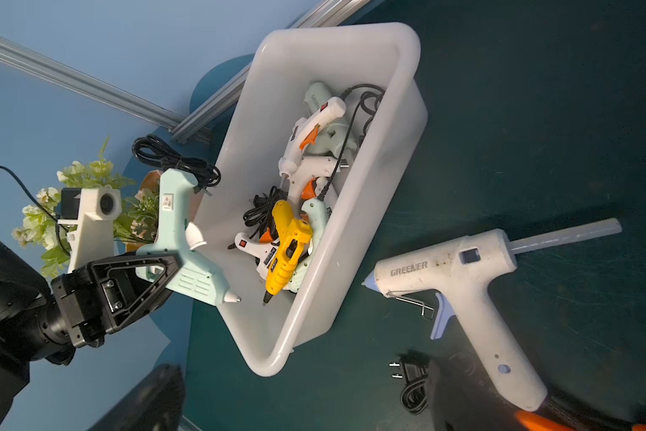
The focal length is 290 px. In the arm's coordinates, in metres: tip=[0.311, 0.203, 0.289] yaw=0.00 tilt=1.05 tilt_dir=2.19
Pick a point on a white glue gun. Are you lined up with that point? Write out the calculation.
White glue gun: at (455, 266)
Going straight down, the gripper lands at: (493, 346)
Error right in the picture ≈ -0.018 m
Error up in the picture ≈ 0.070 m
Picture right, in the arm's axes = (cos(yaw), sin(yaw)) = (cos(0.00), sin(0.00)) = (1.000, 0.000)
Picture up, in the arm's axes = (-sin(yaw), cos(yaw)) = (0.000, 1.000)
Move = error right × picture right + error up × picture up = -0.018 × (1.000, 0.000) + 0.070 × (0.000, 1.000) = (-0.018, 0.070) m
New position = tip + move = (0.311, 0.203) + (-0.018, 0.070) = (0.293, 0.273) m
Distance to move = √((-0.018)² + 0.070²) = 0.072 m
Lined up (within 0.02 m)? 0.072 ≥ 0.02, so no
